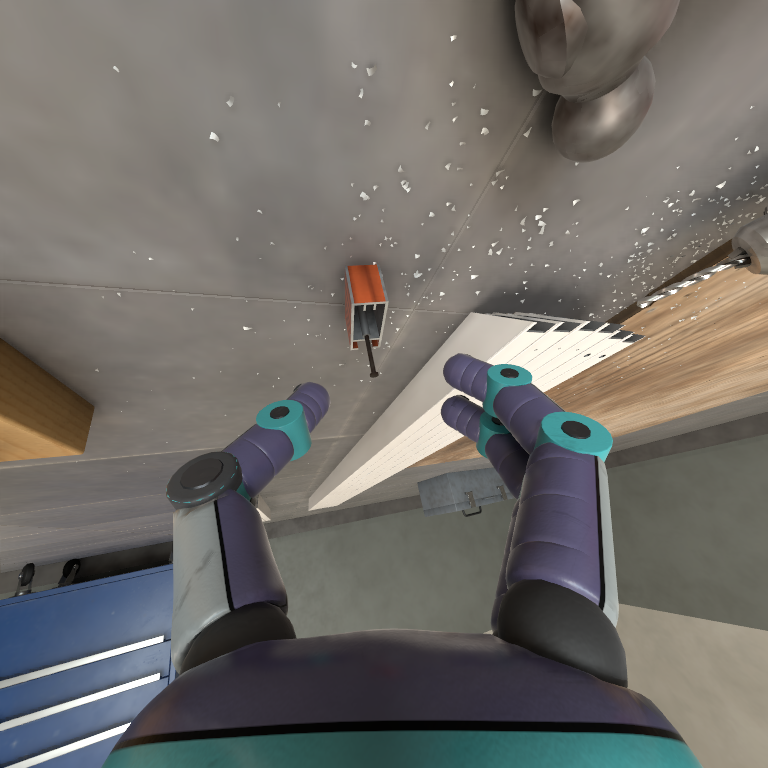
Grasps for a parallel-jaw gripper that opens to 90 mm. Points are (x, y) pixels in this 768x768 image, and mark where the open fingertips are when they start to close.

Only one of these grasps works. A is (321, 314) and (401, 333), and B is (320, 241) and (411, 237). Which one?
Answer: A

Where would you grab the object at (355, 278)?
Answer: [[327, 323], [402, 317]]

